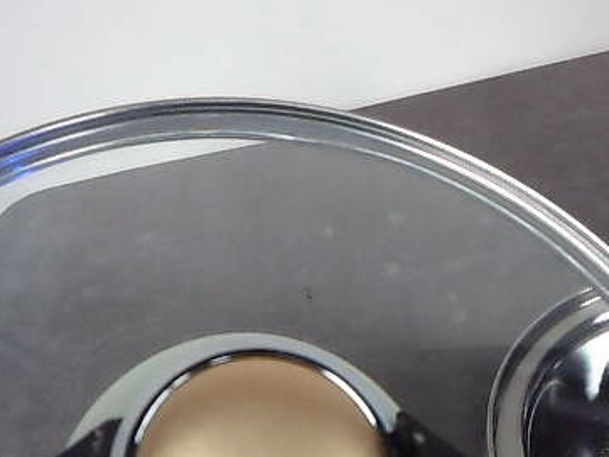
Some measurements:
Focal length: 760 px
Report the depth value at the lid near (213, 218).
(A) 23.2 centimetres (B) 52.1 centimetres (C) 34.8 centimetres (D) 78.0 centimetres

(D)

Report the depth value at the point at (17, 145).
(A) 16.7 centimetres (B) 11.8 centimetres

(A)

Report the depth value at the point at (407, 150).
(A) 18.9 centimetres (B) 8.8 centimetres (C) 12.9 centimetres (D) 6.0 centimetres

(A)

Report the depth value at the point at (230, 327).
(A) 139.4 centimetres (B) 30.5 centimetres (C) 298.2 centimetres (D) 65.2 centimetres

(D)

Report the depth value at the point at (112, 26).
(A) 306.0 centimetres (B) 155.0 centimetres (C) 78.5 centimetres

(C)

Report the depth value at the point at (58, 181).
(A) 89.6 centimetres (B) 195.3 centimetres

(A)

